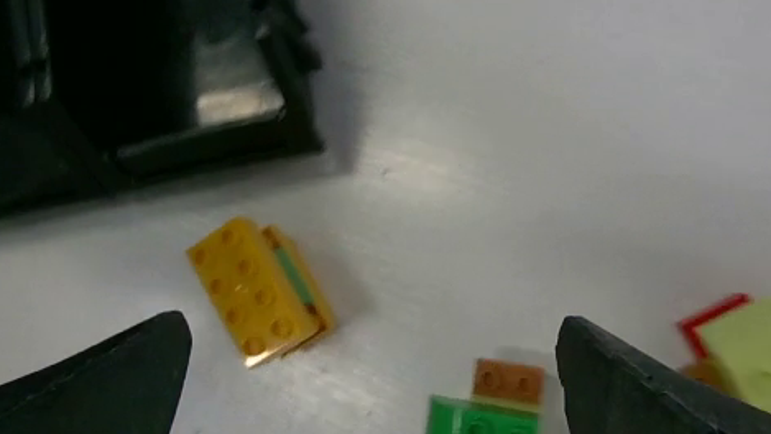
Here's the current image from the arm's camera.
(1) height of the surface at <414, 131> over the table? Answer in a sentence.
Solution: It's 0.0 inches up.
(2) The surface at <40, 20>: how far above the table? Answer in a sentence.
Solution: It's 3.0 inches up.
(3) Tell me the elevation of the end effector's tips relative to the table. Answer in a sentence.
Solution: I'd estimate 7.2 inches.
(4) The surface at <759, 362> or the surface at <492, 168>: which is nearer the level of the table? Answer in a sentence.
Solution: It's the surface at <492, 168>.
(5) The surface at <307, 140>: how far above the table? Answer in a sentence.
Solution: Its height is 1.1 inches.
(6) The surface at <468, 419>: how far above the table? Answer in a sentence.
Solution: It's 2.4 inches up.
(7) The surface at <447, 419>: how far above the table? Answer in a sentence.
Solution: Its height is 2.3 inches.
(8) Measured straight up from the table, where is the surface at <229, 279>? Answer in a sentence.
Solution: It's 2.3 inches up.
